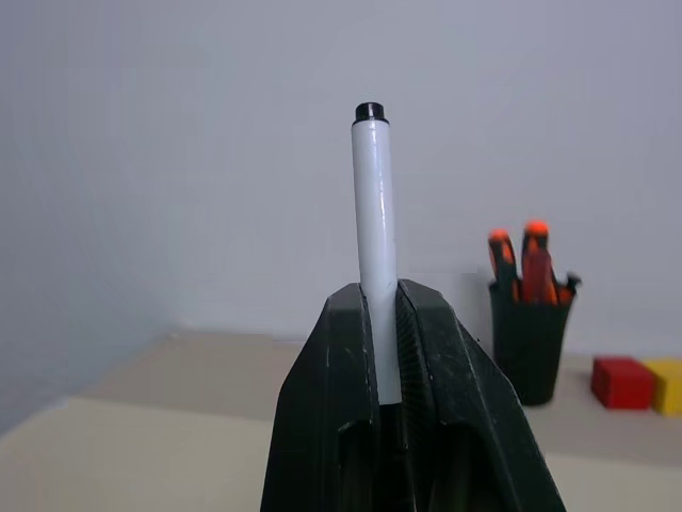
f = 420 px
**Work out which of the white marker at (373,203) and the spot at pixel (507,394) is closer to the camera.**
the spot at pixel (507,394)

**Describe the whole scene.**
A dark gripper holds a white marker with a black end upright in front of a pale wall. Behind it on a light surface, to the right, are a dark cup of orange, red and black tools and a red and a yellow block. The left side of the surface is mostly empty.

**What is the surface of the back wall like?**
Plain and pale, with no pattern

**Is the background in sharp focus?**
No, the background is blurry.

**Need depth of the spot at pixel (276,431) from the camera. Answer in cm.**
6.0 cm

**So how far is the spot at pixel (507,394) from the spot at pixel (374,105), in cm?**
6.7 cm

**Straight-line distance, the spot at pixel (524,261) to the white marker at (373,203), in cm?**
34.5 cm

